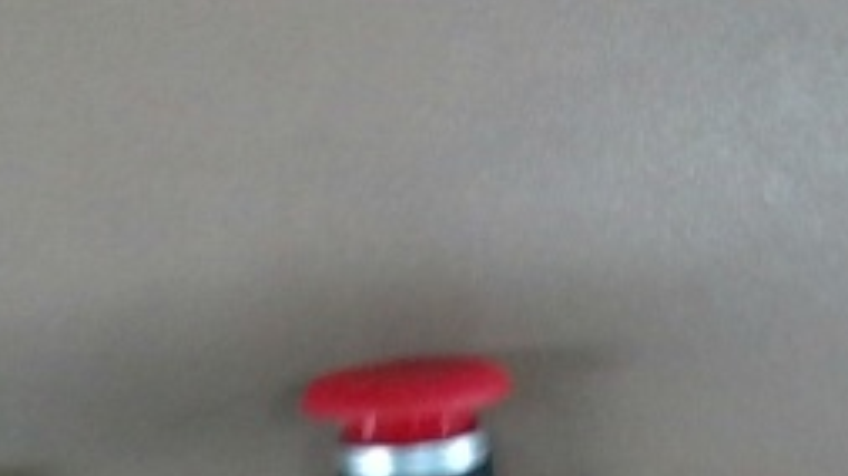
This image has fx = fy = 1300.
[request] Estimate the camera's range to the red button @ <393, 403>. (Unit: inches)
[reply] Approximately 9.5 inches
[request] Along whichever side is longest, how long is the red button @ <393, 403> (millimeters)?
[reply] Approximately 37 millimeters
